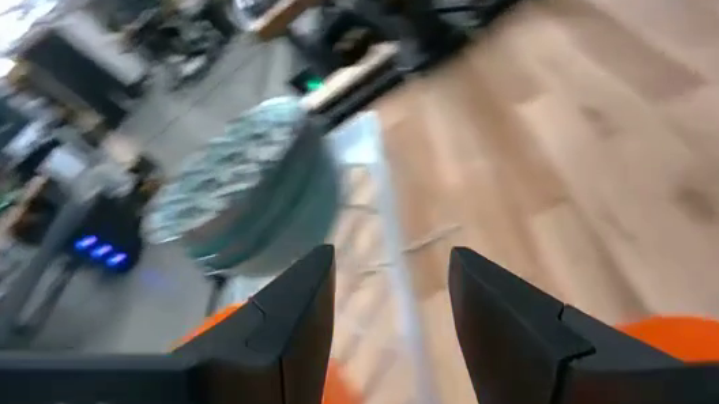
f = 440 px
I'm trying to figure out how much farther back the surface at (616, 79) is than the surface at (304, 261). Any idea? (in metres)
Answer: about 0.33 m
Give me the depth of the surface at (134, 75). (in metres)
Answer: about 5.17 m
Out of the surface at (29, 133) and the surface at (207, 79), which is closer in?
Answer: the surface at (29, 133)
Compute the depth of the surface at (465, 233) in camera coordinates. (in metres)
Answer: about 0.43 m
